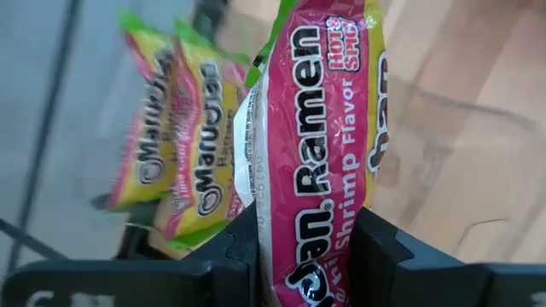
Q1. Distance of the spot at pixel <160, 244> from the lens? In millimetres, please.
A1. 304 millimeters.

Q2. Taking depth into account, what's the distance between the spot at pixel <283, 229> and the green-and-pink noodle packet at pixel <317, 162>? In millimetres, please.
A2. 18 millimeters.

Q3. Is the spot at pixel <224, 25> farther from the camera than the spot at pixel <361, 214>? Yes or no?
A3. Yes.

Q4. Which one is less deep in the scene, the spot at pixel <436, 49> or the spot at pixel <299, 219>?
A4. The spot at pixel <299, 219>.

